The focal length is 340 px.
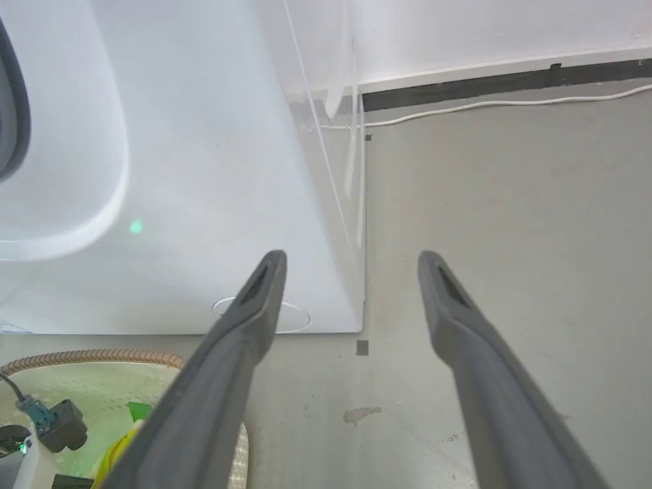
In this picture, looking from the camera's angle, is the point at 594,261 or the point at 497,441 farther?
the point at 594,261

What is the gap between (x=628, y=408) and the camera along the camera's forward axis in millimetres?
337

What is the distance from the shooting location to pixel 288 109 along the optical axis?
17.5 cm

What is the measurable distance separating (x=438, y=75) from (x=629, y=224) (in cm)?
43.7

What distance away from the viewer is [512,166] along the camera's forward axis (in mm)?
560

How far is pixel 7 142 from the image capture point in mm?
233

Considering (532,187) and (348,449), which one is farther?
(532,187)

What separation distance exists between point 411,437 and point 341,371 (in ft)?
0.366

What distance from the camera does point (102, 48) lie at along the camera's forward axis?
154 mm

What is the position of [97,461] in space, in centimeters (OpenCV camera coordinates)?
(-28.6, 27.2, 41.7)

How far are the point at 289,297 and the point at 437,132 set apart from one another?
0.488 m

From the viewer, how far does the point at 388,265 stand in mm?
507

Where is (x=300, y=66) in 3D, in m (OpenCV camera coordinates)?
(-0.015, -0.107, 0.198)

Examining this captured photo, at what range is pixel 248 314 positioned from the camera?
83 millimetres

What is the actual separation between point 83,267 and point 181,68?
0.262m

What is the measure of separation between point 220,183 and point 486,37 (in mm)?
629

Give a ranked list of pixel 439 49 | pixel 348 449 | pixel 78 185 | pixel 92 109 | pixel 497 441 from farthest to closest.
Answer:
pixel 439 49
pixel 348 449
pixel 78 185
pixel 92 109
pixel 497 441

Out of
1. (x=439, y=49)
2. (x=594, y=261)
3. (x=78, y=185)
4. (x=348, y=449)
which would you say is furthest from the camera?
(x=439, y=49)

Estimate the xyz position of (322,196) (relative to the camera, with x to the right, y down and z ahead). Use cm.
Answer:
(-0.2, -3.4, 23.5)

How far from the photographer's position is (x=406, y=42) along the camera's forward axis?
62.2cm

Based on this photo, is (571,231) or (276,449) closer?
(276,449)

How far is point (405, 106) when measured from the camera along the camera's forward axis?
28.44 inches

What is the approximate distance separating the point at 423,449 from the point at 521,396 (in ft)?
1.202
